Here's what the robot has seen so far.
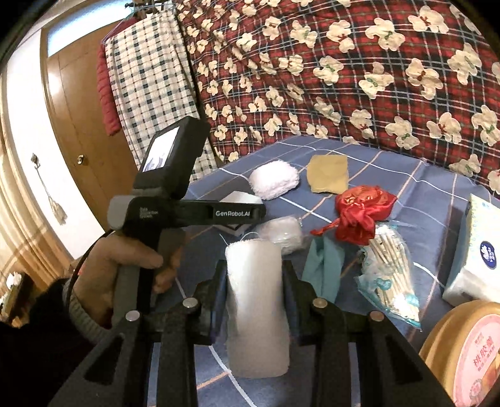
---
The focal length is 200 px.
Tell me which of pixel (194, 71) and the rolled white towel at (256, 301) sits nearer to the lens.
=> the rolled white towel at (256, 301)
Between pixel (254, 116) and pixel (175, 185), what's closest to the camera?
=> pixel (175, 185)
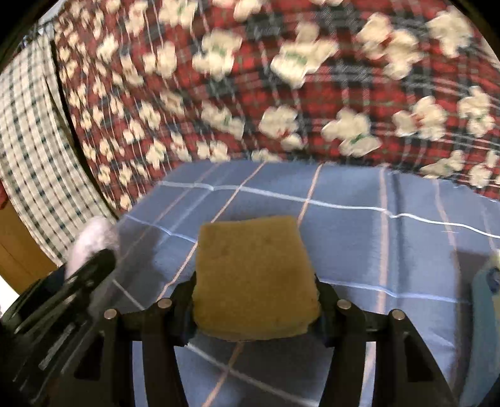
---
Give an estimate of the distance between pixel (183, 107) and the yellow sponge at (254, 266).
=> 30.3 cm
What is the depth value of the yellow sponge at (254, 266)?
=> 9.0 cm
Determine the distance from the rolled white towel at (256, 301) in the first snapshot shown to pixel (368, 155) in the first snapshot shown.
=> 37.6 cm
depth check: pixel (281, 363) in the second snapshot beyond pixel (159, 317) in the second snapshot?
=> yes
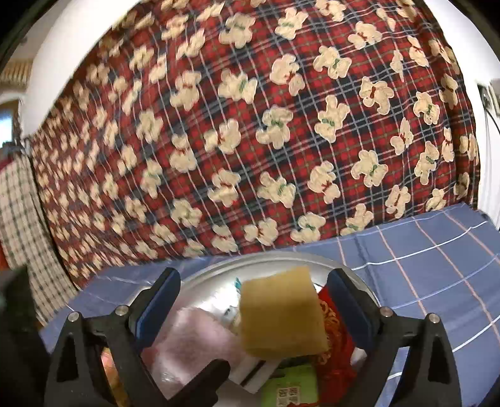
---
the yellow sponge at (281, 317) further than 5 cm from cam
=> yes
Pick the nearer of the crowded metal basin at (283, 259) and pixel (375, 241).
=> the crowded metal basin at (283, 259)
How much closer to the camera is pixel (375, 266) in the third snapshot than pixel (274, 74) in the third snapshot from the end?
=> 20.9 cm
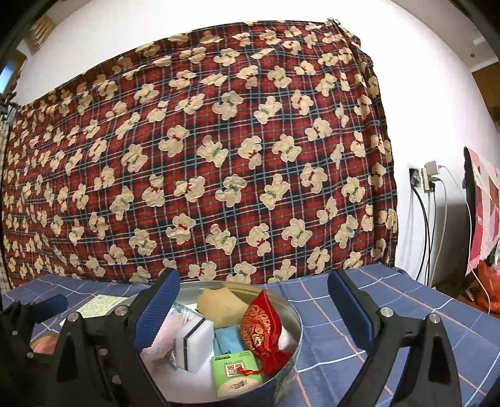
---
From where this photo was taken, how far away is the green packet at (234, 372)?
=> 14.3 cm
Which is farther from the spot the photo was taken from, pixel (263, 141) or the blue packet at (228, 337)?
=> pixel (263, 141)
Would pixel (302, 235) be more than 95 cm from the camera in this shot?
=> no
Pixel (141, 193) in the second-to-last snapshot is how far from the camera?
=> 40.8 cm
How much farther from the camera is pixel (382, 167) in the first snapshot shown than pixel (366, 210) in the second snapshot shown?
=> 11.4 cm
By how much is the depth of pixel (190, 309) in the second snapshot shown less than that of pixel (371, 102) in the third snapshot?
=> 19.0 cm
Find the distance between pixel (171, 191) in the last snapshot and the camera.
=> 43.0 cm
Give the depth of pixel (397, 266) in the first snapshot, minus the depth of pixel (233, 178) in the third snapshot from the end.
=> -17.4 cm
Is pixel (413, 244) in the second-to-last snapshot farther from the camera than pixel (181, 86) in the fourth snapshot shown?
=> no
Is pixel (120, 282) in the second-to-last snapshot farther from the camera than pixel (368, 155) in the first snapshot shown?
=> yes
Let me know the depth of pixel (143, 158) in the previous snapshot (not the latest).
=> 37.4 cm
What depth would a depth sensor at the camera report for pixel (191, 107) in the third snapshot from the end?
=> 28.7 cm
